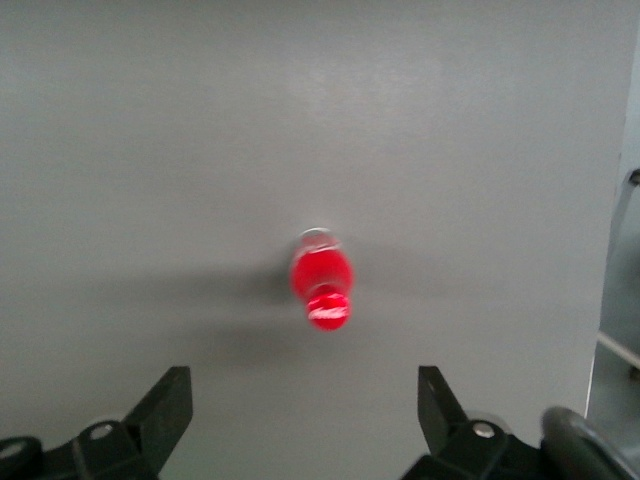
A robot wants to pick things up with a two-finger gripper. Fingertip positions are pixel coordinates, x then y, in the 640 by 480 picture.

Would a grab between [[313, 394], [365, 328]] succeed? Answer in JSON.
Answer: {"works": false, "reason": "misses"}

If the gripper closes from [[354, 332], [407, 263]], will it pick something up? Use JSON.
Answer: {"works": false, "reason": "misses"}

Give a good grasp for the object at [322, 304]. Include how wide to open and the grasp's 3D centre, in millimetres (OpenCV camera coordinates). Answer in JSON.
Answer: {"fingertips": [[289, 299], [358, 281]], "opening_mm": 51, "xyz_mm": [0, 36, 276]}

